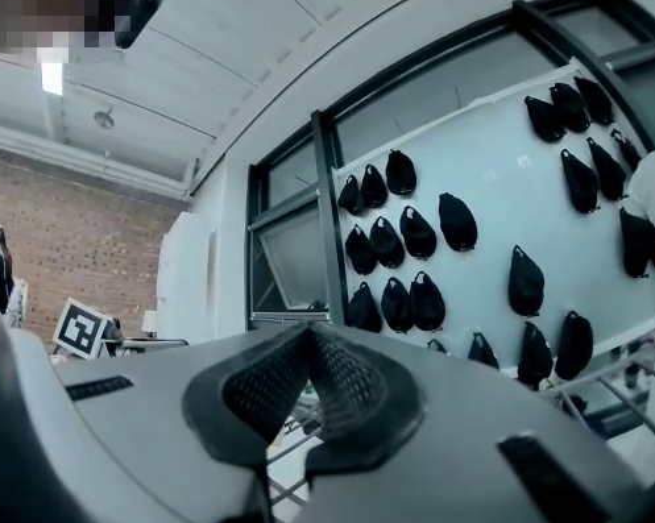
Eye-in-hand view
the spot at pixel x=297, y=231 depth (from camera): 1566 millimeters.
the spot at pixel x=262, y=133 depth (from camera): 1457 millimeters.
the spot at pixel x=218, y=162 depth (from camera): 1842 millimeters.
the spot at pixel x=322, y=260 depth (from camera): 1471 millimeters.
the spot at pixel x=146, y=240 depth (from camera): 1825 millimeters.
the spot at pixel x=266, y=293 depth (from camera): 1736 millimeters.
